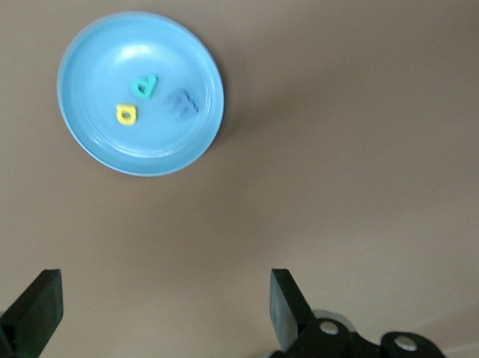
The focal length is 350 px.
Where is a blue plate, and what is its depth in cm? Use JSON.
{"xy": [141, 89], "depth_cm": 43.4}
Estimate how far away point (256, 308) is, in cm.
55.8
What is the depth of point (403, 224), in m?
0.482
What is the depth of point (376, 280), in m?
0.520
